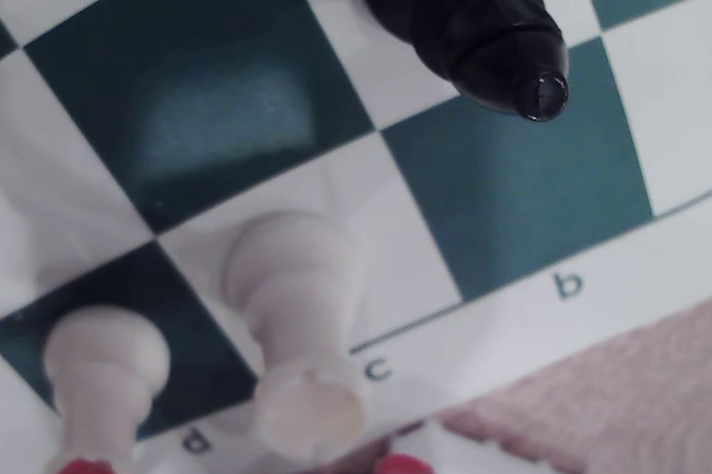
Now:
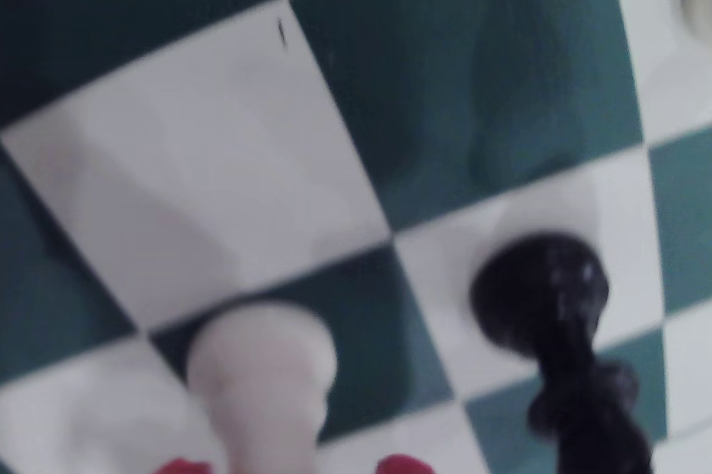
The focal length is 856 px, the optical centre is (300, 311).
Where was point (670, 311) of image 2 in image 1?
[605, 23]
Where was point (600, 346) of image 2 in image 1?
hidden
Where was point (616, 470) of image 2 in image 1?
[504, 30]
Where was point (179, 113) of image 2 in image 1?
out of view
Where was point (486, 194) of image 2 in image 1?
out of view
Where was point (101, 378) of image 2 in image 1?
out of view
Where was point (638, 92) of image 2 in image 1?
out of view
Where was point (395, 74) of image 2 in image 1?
out of view
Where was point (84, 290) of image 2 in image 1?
out of view
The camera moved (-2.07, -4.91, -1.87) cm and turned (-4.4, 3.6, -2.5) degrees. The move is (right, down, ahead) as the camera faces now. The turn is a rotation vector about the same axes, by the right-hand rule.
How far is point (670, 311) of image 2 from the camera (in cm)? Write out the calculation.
Match in image 1: (605, 23)
Lens distortion: too large to triangulate
Estimated depth ≈ 12.6 cm
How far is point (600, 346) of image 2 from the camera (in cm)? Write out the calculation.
Match in image 1: hidden, so can't triangulate
Estimated depth ≈ 13.1 cm
